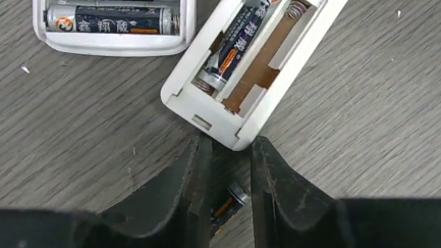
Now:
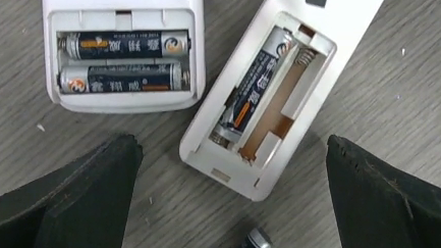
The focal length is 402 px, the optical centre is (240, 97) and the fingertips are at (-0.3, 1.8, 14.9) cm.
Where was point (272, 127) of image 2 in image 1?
[258, 79]
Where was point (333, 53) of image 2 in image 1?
[324, 4]
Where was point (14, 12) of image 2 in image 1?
out of view
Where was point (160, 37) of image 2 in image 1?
out of view
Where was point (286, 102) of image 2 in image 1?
[274, 55]
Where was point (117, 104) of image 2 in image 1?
[104, 46]
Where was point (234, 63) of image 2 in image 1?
[223, 9]
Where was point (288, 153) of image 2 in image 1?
[272, 104]
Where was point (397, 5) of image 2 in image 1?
out of view
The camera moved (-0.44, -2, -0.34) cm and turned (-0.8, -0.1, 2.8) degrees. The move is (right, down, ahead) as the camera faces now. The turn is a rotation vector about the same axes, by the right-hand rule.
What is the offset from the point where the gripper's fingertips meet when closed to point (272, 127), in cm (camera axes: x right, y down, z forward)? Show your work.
Same point in image 1: (258, 79)
Lens distortion: small
With the camera's turn undone = (258, 79) rotated by (0.8, 0.1, -2.8) degrees = (258, 72)
Disparity in y = 72 - 127 = -55 px
Pixels from centre = 72 - 97 = -25 px
Depth = (focal length * move down - pixels from centre * move ahead) / disparity = (402 * (-2) - (-25) * (-0.34)) / (-55) = (-804 - 8.5) / (-55) = -812.5 / (-55) = 14.8 cm
Right of the camera = (x - centre x) * depth / focal length = (272 - 240) * 14.8 / 402 = 1.2 cm
Down from the camera = (y - centre y) * depth / focal length = (127 - 97) * 14.8 / 402 = 1.1 cm
Offset = (right, down, depth) - fingertips = (1.2, 1.1, 14.8) - (-0.3, 1.8, 14.9) = (1.5, -0.7, -0.1) cm
Between the fingers? yes
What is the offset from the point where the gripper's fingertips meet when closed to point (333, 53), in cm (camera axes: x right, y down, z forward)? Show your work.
Same point in image 1: (324, 4)
Lens distortion: small
With the camera's turn undone = (324, 4) rotated by (0.8, 0.1, -2.8) degrees = (320, -6)
Disparity in y = -6 - 53 = -59 px
Pixels from centre = -6 - 97 = -103 px
Depth = (focal length * move down - pixels from centre * move ahead) / disparity = (402 * (-2) - (-103) * (-0.34)) / (-59) = (-804 - 35.02) / (-59) = -839.02 / (-59) = 14.2 cm
Right of the camera = (x - centre x) * depth / focal length = (333 - 240) * 14.2 / 402 = 3.3 cm
Down from the camera = (y - centre y) * depth / focal length = (53 - 97) * 14.2 / 402 = -1.6 cm
Offset = (right, down, depth) - fingertips = (3.3, -1.6, 14.2) - (-0.3, 1.8, 14.9) = (3.6, -3.4, -0.7) cm
Between the fingers? no
